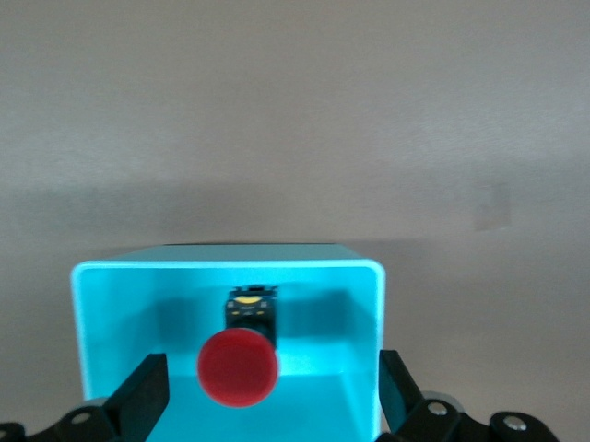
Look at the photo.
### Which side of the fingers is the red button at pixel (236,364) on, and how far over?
1.7 centimetres to the left

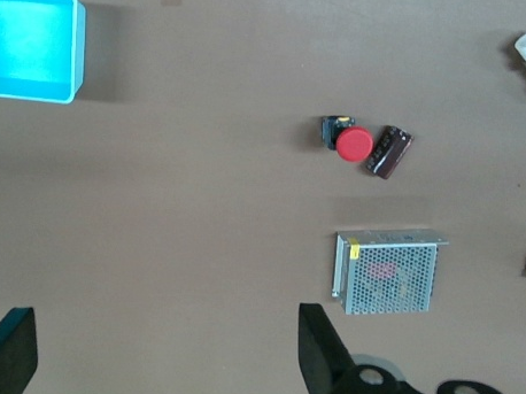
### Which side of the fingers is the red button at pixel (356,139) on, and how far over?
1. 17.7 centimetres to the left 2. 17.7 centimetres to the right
2

